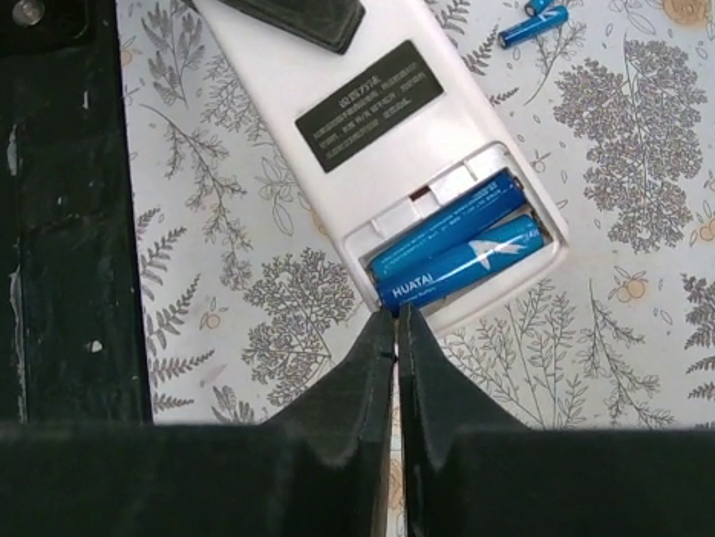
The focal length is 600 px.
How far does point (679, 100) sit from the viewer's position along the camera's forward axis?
0.335 metres

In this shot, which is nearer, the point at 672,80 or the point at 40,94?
the point at 672,80

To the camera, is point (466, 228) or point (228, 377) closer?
point (466, 228)

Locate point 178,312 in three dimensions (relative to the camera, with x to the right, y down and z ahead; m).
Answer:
(-0.098, 0.024, 0.339)

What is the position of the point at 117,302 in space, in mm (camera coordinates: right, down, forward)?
(-134, 18, 347)

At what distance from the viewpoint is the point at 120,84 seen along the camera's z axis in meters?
0.373

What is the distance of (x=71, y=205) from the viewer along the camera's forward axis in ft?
1.179

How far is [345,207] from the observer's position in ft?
0.502

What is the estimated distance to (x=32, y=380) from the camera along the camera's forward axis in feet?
1.122

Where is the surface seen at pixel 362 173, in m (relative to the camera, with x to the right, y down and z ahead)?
(0.001, -0.024, 0.151)

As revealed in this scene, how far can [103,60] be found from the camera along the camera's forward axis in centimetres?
37.7

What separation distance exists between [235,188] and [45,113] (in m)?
0.129

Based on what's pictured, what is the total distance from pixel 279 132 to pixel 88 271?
23.7 centimetres

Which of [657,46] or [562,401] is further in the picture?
[657,46]

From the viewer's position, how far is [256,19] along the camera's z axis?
159mm

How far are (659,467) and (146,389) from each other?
13.21 inches

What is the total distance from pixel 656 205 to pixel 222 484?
1.126 feet

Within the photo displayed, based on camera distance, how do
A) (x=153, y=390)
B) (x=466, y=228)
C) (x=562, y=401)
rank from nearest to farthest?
(x=466, y=228) → (x=562, y=401) → (x=153, y=390)

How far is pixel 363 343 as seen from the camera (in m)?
0.118

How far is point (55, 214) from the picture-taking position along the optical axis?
0.359 metres

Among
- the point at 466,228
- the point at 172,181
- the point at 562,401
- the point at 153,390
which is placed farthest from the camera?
the point at 172,181

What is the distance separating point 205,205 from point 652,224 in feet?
0.830

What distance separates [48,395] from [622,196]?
0.335 meters
